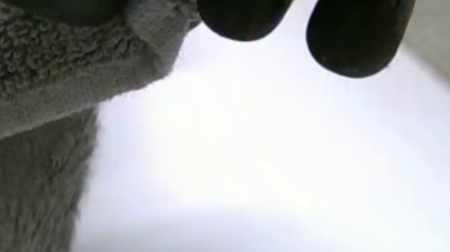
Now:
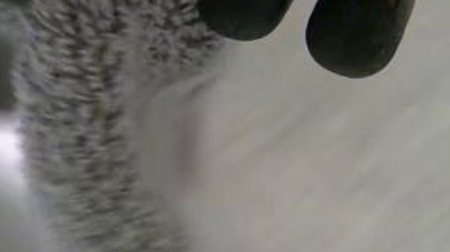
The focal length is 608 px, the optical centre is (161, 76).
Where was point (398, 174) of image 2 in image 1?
out of view
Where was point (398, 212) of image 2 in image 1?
out of view
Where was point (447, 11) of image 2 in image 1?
out of view
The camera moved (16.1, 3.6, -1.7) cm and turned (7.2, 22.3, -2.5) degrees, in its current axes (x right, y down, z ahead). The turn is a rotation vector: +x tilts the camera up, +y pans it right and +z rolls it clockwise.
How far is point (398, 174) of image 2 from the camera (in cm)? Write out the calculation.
Match in image 1: out of view, so can't triangulate
Depth ≈ 54.4 cm
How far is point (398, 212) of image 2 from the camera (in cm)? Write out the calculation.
Match in image 1: out of view, so can't triangulate
Depth ≈ 54.1 cm
